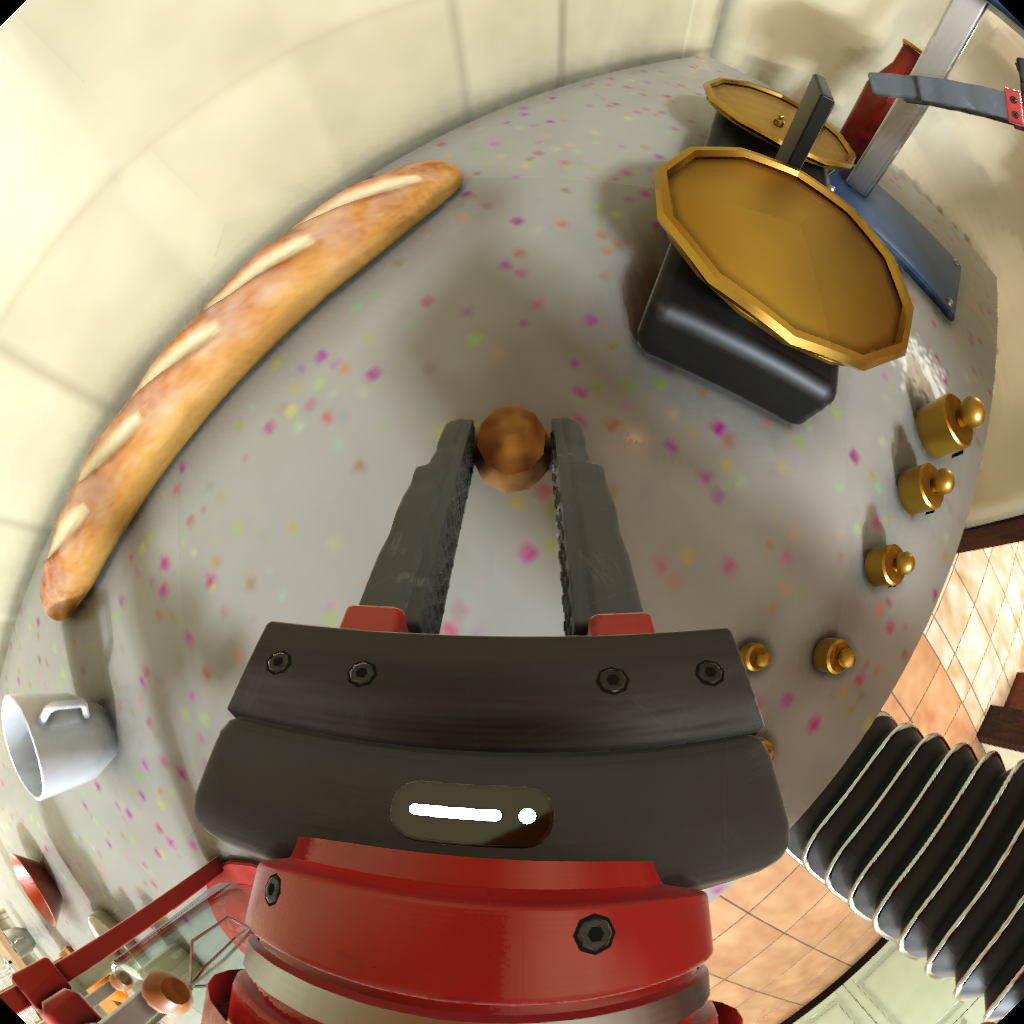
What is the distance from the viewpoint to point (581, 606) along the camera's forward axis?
0.082 m

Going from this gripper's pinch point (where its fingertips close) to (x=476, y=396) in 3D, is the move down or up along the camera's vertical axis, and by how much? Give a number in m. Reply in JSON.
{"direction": "up", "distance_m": 0.036}

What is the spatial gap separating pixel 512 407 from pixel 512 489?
2.9 centimetres

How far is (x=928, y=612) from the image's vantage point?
0.637ft

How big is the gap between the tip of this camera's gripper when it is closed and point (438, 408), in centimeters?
8.6

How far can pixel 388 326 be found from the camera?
248 millimetres

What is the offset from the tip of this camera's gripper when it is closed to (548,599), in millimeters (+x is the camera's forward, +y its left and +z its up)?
(47, -18, -74)

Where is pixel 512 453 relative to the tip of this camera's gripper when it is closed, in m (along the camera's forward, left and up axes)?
(-0.027, 0.000, -0.010)

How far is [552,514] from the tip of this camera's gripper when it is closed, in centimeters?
6.6

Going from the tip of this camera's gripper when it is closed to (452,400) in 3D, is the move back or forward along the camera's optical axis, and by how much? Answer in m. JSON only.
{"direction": "forward", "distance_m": 0.070}

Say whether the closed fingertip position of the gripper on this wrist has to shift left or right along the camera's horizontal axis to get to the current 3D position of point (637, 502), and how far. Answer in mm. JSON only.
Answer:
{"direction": "right", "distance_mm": 66}

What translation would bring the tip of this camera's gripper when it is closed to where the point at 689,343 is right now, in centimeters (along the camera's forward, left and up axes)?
(3.4, -9.3, 6.0)

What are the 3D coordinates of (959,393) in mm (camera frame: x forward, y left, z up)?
(223, -412, 109)

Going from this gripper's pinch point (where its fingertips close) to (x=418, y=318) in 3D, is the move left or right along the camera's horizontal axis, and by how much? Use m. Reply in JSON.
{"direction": "left", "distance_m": 0.060}

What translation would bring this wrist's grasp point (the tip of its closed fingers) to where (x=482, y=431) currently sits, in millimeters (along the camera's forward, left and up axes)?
(-22, 11, -2)

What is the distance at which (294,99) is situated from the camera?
0.181m

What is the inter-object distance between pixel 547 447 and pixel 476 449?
0.025m

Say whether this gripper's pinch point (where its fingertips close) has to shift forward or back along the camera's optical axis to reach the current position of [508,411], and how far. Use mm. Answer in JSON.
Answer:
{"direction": "back", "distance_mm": 22}

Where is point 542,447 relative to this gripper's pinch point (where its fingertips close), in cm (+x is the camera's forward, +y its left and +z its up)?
(-2.3, -1.0, -0.7)

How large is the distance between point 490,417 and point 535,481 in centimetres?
2.8
